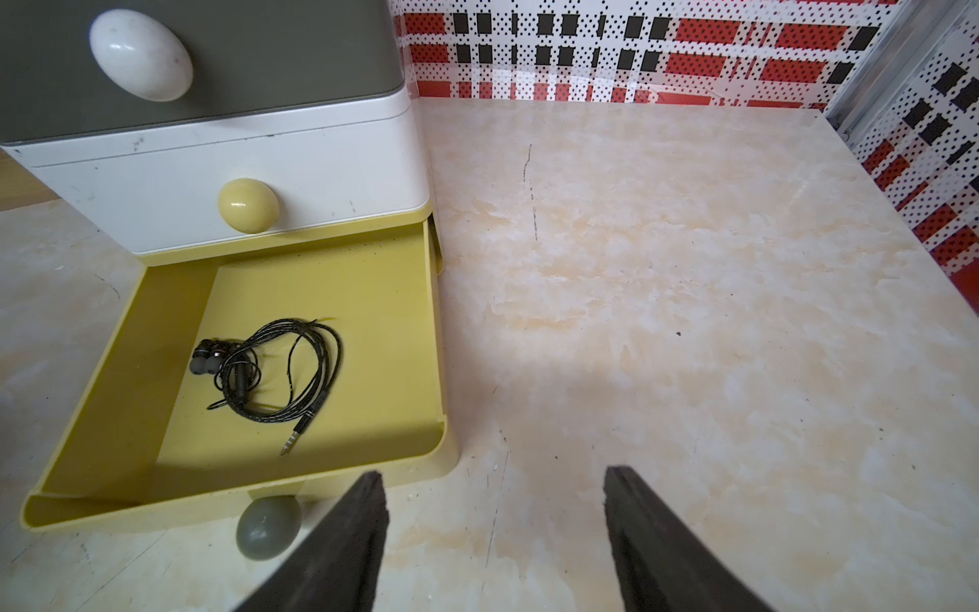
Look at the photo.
sideways and up-down TCP shift to the round grey knob at (270, 521) - left 0.113 meters, down 0.081 meters
sideways and up-down TCP shift to the yellow knob at (246, 198) - left 0.138 meters, up 0.051 meters
the pulled-out mustard plastic bottom tier horizontal side vs hand - left
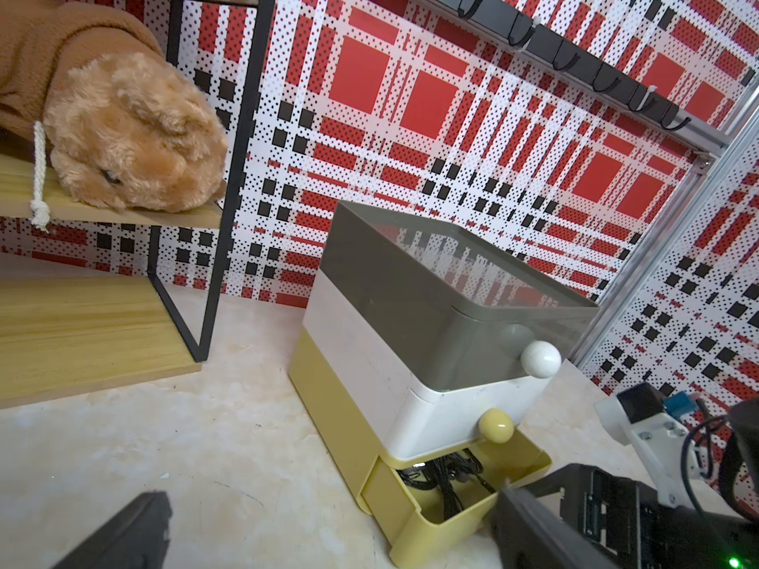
sideways and up-down TCP shift to the tan plush toy - left 0.170 meters, up 0.117 meters
the white knob at (539, 358) horizontal side vs hand - right
